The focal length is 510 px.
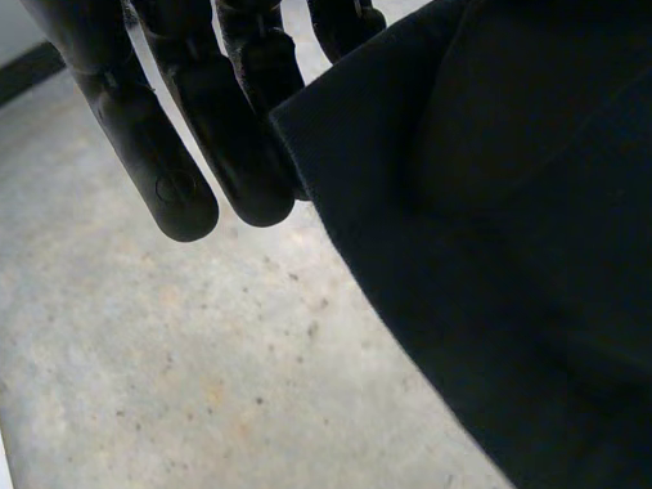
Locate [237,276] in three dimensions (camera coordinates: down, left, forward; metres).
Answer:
(0.044, 0.125, 0.714)

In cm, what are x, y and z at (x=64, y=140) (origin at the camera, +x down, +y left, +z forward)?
(-21.2, 53.3, 101.5)

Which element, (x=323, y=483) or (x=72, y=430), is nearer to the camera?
(x=323, y=483)

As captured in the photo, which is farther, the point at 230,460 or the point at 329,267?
the point at 329,267

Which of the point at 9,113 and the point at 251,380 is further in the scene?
the point at 9,113

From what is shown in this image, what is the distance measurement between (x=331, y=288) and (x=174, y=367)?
8.93 inches

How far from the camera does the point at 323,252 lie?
0.70m

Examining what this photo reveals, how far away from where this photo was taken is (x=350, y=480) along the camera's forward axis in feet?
1.72

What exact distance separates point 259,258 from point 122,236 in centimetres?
25.6

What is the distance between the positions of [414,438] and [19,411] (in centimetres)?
52.3

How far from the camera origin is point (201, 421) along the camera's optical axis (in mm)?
604

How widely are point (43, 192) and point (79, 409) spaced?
470 millimetres

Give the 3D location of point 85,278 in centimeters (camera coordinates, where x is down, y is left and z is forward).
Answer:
(5.3, 37.5, 78.3)

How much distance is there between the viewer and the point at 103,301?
74.7cm

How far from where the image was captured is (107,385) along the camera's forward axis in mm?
663

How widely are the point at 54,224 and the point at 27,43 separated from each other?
1.932 ft

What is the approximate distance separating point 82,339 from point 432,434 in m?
0.50

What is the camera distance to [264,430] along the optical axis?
578 mm

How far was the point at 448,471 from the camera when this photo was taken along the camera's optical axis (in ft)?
1.66

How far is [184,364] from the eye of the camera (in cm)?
65.3

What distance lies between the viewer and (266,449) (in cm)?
56.5

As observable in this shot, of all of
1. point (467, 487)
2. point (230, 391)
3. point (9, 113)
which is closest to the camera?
point (467, 487)

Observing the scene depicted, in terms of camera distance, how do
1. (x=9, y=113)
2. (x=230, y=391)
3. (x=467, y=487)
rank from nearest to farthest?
(x=467, y=487)
(x=230, y=391)
(x=9, y=113)
